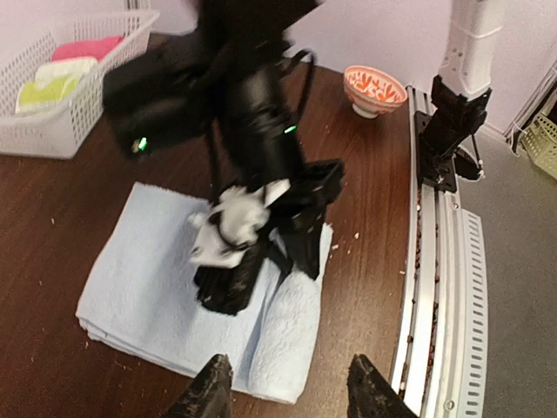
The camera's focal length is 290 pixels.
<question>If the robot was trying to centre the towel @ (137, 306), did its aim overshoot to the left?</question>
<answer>no</answer>
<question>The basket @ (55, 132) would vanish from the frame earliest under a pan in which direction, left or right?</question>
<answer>right</answer>
